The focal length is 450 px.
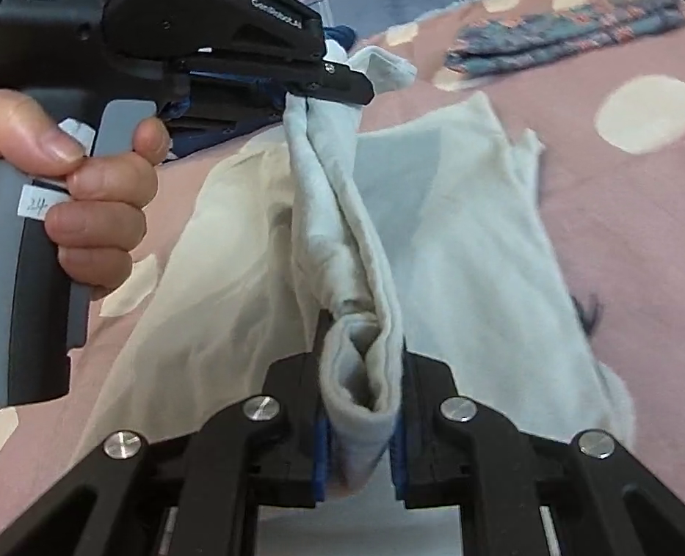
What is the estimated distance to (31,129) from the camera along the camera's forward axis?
10.2 centimetres

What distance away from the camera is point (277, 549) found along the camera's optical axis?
14.5cm

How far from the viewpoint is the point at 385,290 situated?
0.119 meters

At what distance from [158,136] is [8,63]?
5.7 centimetres

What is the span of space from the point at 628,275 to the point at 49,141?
215mm

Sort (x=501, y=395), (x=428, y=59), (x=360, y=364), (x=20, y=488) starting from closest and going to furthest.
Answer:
(x=360, y=364)
(x=501, y=395)
(x=20, y=488)
(x=428, y=59)

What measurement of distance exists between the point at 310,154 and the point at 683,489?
0.577ft

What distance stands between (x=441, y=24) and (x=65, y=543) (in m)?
0.838

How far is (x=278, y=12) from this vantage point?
13.2 centimetres

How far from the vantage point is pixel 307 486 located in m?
0.071

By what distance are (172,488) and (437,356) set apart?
0.407ft

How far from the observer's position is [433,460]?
0.076 m

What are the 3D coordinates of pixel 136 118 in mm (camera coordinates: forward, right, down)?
(131, -69, -50)

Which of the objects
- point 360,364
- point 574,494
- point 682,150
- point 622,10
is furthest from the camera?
point 622,10

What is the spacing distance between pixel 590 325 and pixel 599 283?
21 mm

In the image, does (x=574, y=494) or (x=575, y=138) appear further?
(x=575, y=138)

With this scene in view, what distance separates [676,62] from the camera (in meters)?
0.205

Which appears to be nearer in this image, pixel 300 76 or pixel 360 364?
pixel 360 364

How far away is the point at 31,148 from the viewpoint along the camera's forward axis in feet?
0.338

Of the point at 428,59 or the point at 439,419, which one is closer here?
the point at 439,419

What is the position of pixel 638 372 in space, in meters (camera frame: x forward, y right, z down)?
(0.138, 0.107, 0.039)

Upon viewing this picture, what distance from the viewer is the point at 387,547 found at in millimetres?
133

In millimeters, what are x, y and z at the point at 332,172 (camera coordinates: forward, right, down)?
(149, -4, -36)
